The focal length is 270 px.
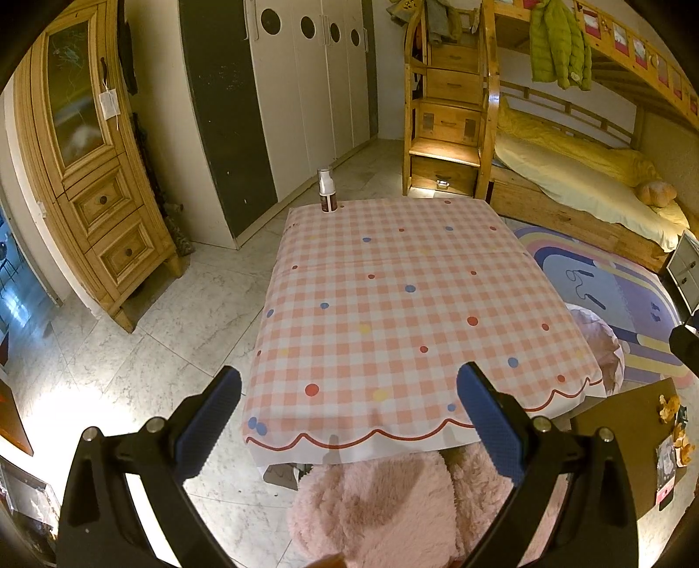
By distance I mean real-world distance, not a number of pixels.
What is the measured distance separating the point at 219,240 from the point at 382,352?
119.9 cm

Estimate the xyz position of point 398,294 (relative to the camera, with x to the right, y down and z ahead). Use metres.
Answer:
(0.068, -0.002, 0.367)

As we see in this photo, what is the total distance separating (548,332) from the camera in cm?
29.6

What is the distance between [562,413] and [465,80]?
212.2cm

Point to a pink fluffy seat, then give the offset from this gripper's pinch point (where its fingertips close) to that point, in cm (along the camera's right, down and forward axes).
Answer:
(385, 503), offset (3.2, 14.9, 5.5)

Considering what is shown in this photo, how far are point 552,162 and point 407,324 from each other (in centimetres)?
157.5

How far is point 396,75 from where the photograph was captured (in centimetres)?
200.1

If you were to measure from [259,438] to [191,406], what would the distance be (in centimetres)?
21.5

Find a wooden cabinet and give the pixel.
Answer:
(92, 175)

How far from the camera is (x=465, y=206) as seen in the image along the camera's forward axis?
1.782 feet

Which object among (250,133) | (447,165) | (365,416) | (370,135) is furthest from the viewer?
(370,135)

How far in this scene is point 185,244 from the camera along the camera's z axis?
121.5cm

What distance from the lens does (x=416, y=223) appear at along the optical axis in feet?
1.628

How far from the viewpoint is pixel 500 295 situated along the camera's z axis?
0.351 meters

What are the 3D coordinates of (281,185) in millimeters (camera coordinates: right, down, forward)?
(-379, -623, 1394)

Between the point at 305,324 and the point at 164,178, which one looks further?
the point at 164,178

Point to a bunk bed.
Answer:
(568, 175)

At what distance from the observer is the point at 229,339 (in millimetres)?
865

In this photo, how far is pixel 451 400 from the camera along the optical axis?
252 millimetres

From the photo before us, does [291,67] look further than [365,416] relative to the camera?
Yes

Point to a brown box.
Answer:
(621, 437)

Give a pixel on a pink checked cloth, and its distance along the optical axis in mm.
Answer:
[393,315], 341 mm
